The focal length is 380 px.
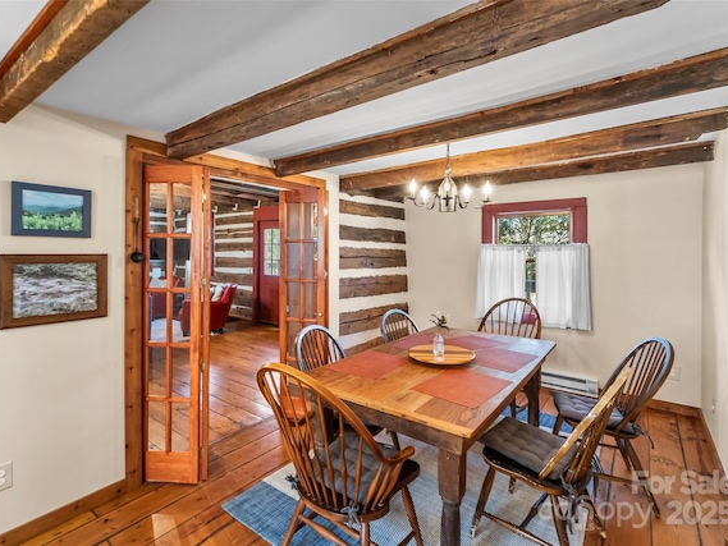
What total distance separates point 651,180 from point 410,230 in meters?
2.50

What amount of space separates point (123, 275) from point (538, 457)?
251 centimetres

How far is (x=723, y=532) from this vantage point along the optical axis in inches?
80.3

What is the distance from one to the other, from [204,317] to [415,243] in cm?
306

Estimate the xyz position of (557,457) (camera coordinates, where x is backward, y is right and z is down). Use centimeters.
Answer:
(-152, 77, 73)

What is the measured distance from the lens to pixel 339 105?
5.41 feet

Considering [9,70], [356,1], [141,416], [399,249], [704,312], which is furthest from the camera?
[399,249]

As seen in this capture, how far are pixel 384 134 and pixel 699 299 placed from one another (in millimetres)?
3109

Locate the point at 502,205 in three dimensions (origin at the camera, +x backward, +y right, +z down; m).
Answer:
(-4.24, 1.53, -0.76)

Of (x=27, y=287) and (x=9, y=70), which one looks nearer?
(x=9, y=70)

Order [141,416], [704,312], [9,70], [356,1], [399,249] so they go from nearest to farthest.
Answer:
1. [356,1]
2. [9,70]
3. [141,416]
4. [704,312]
5. [399,249]

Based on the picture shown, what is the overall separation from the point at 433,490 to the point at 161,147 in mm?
2780

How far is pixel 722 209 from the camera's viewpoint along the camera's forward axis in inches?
102

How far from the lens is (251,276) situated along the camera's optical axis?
7.69 m

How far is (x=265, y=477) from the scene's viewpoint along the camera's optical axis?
8.16 feet

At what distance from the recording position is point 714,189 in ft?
9.44

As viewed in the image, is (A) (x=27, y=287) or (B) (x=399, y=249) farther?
(B) (x=399, y=249)

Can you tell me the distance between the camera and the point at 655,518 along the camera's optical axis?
84.3 inches

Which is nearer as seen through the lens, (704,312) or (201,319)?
(201,319)

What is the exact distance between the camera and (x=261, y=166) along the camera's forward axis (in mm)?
3119

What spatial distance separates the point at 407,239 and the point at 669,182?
2.68 m

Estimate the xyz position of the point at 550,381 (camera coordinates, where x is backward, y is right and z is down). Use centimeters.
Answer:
(-397, 194, 113)

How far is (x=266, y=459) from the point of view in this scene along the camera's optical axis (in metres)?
2.71
